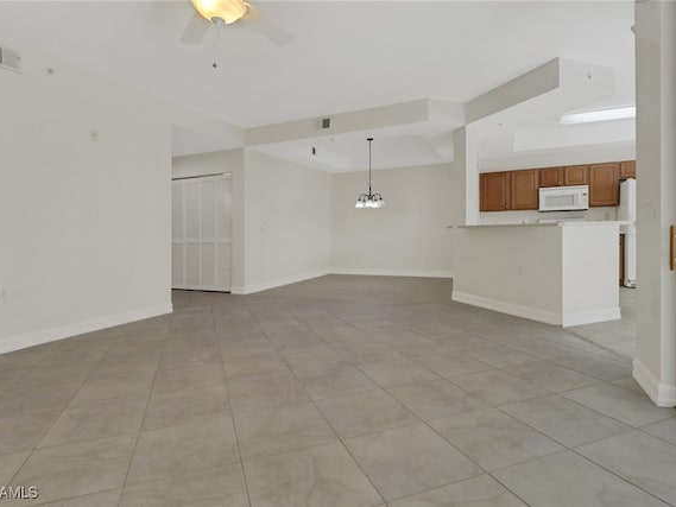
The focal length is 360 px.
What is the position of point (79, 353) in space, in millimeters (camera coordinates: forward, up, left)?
(3179, -885, 2301)

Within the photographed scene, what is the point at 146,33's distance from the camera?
128 inches

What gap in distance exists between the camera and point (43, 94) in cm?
352

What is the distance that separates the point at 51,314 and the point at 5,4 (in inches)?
106

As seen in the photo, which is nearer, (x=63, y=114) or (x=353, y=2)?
(x=353, y=2)

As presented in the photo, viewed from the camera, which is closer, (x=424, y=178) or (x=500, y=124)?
(x=500, y=124)

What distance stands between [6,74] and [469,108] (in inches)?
206

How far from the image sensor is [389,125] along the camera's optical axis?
516 cm

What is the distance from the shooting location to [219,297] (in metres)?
6.13

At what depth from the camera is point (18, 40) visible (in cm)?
328

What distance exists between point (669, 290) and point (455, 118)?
3714 millimetres

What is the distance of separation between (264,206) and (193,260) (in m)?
1.77

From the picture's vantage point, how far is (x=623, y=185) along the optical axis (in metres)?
6.64

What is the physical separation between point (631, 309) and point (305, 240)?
5952 mm

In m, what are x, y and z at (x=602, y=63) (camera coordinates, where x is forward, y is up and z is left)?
(3.98, 2.10, -2.92)

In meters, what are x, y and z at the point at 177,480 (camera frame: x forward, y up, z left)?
(1.47, -0.93, 0.66)

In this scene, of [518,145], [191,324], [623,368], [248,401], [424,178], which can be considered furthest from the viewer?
[424,178]

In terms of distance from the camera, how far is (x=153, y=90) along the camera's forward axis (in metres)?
4.49

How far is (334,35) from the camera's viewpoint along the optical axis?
3300 mm

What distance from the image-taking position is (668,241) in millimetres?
2076

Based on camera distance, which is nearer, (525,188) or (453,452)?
(453,452)

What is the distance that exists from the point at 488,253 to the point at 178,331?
4.06 meters

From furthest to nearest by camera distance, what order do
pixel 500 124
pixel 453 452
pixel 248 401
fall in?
pixel 500 124, pixel 248 401, pixel 453 452
